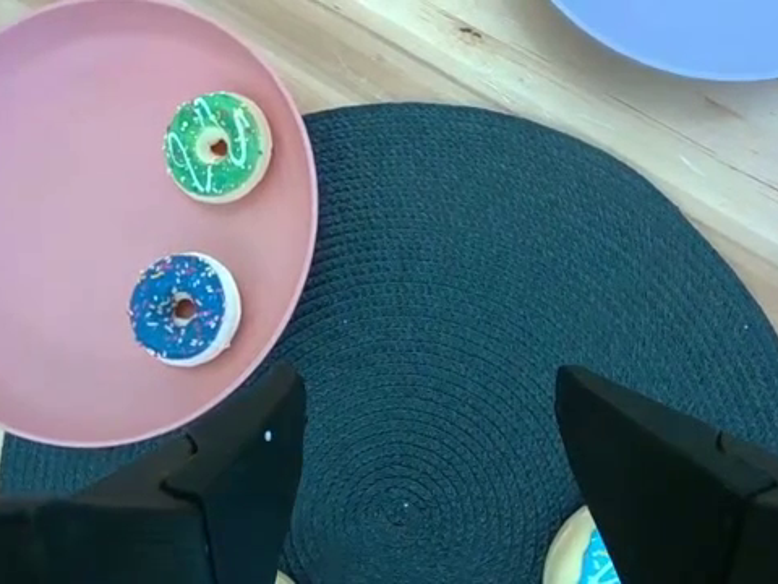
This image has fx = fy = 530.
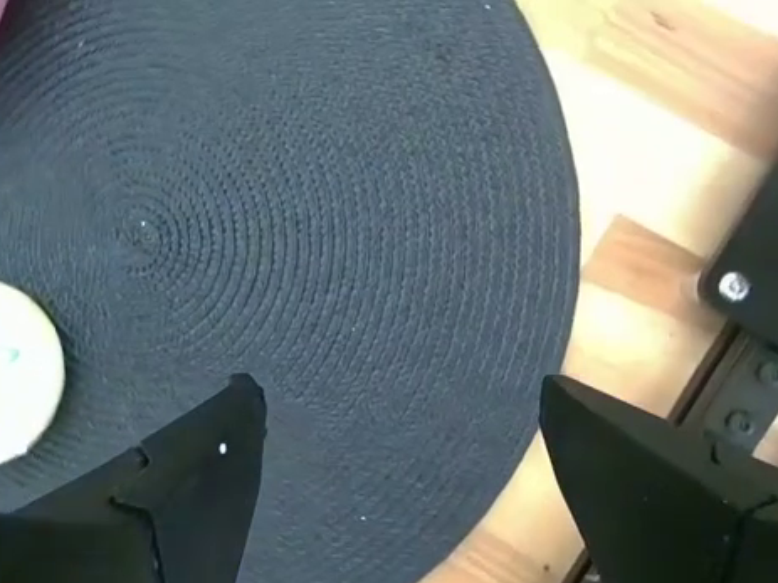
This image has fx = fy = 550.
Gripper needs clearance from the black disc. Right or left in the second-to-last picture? Left.
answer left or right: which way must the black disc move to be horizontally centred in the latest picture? Right.
